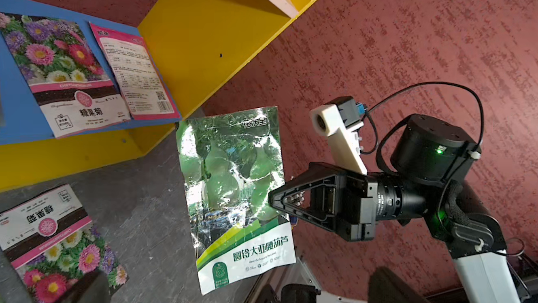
Operator: In the approach direction, what's the distance between the fingertips and the aster bag seen at column 47, row 235?
Robot: Around 0.216 m.
Operator: From the jaws, how far left or right is the aster bag seen at column 47, row 235?
Robot: Left by 0.267 m.
